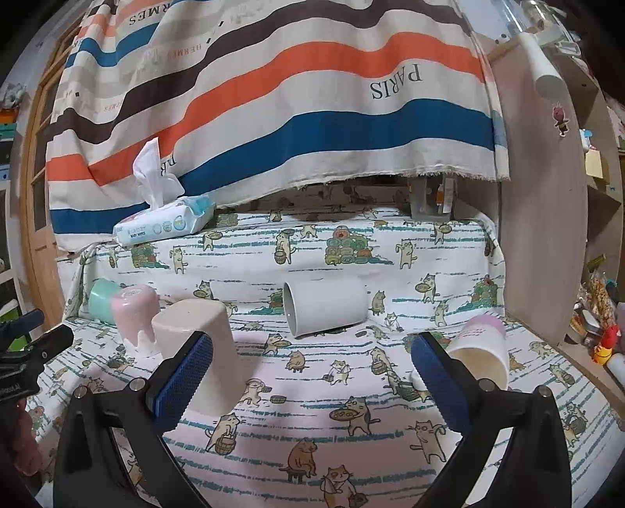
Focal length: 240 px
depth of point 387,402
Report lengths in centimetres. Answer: 20.0 centimetres
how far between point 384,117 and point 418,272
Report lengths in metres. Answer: 0.279 metres
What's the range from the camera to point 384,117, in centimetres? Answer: 34.9 centimetres
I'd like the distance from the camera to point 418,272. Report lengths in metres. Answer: 0.389 metres
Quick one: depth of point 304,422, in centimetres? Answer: 18.7 centimetres
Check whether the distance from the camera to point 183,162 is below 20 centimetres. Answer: no
